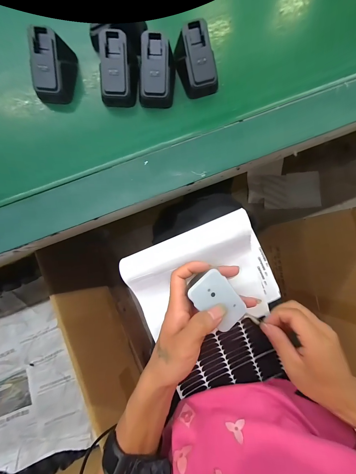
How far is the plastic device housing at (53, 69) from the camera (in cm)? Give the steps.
Endpoints: (50, 28), (54, 104)
Physical size ≈ 9.0 cm
Apparent size = √((54 - 50)² + (104 - 28)²) = 76 px
Focal length ≈ 210 px
Depth = focal length × physical size / apparent size = 210 × 9.0 / 76 = 24.9 cm
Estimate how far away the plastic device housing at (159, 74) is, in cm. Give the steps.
Endpoints: (158, 32), (156, 108)
Physical size ≈ 9.0 cm
Apparent size = √((158 - 156)² + (108 - 32)²) = 76 px
Depth = focal length × physical size / apparent size = 210 × 9.0 / 76 = 24.9 cm
